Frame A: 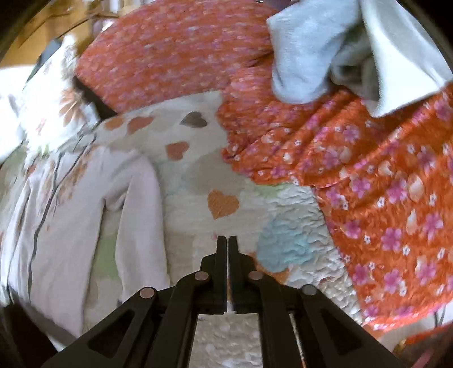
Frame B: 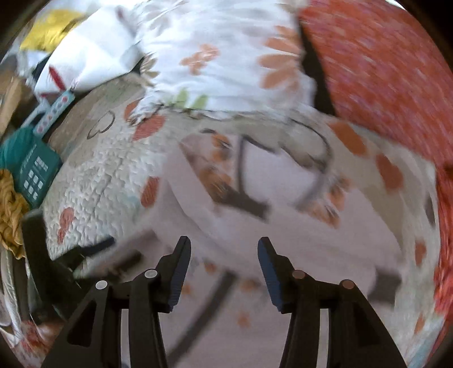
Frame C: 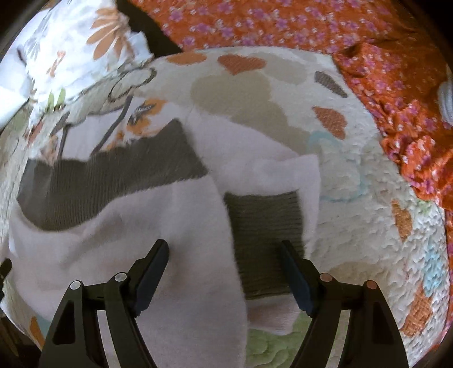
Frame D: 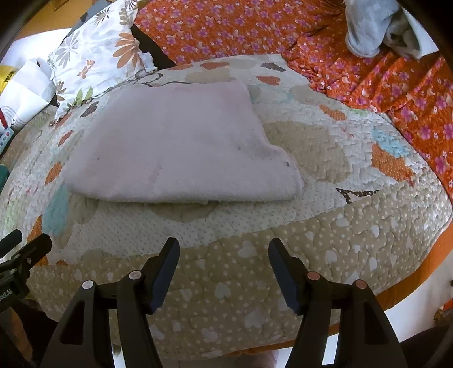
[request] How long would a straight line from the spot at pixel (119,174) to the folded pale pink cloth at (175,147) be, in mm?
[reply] 68 millimetres
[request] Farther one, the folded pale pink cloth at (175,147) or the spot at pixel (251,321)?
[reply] The folded pale pink cloth at (175,147)
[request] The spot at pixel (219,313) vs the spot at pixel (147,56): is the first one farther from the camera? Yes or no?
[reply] No
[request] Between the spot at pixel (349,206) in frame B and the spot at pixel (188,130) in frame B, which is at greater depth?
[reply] The spot at pixel (188,130) in frame B
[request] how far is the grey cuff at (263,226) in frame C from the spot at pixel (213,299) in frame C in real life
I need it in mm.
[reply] 63 millimetres
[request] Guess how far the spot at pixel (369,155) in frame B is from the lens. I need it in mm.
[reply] 254 millimetres
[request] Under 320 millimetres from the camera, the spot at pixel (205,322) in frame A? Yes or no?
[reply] Yes
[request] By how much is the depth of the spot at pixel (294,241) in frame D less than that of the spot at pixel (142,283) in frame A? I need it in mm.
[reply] 104 millimetres
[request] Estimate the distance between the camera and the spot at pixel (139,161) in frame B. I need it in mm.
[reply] 326 millimetres
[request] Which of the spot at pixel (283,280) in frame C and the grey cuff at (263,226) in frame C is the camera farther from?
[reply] The grey cuff at (263,226) in frame C
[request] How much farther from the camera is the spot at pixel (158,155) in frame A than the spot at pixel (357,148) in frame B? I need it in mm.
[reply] 157 millimetres
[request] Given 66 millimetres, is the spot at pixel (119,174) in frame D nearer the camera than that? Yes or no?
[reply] No
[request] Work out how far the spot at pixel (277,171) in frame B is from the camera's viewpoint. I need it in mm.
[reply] 265 millimetres
